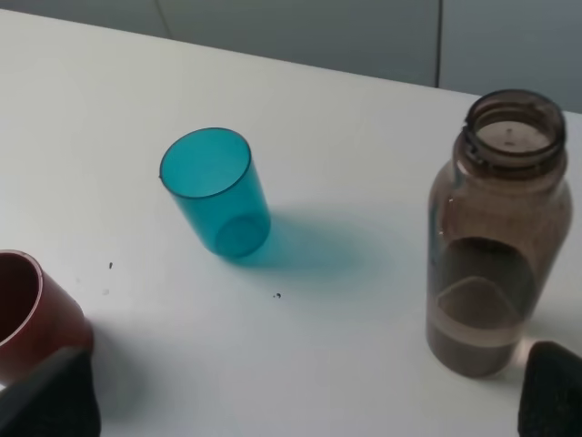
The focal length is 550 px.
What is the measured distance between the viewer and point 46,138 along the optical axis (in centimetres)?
58.2

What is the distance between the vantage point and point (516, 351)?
393 mm

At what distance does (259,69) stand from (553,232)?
1.339 ft

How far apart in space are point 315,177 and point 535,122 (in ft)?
0.951

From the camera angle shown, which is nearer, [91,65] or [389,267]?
[389,267]

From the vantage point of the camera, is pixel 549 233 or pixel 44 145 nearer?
pixel 549 233

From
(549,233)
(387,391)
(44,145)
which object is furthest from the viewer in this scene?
(44,145)

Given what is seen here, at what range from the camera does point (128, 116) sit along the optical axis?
1.914 feet

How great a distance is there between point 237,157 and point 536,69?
36.0 cm

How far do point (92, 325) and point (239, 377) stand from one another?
0.136m

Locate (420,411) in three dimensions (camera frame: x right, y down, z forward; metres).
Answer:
(0.086, 0.130, 0.379)

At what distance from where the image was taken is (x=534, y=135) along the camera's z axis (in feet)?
0.751

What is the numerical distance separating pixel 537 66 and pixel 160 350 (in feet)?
1.560

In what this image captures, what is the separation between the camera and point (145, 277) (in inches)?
18.80

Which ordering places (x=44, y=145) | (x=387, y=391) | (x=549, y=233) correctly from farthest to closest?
(x=44, y=145) > (x=387, y=391) > (x=549, y=233)

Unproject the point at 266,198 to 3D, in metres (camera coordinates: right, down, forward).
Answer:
(-0.024, -0.020, 0.505)

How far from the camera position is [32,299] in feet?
1.375

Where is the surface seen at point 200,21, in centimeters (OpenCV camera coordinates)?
(-12.4, -26.6, 74.8)

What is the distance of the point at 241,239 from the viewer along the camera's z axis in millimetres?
458

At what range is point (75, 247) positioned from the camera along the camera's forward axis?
0.505 m

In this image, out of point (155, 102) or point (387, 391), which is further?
point (155, 102)

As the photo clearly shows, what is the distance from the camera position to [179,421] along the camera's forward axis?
406mm

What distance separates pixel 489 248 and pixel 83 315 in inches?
12.65
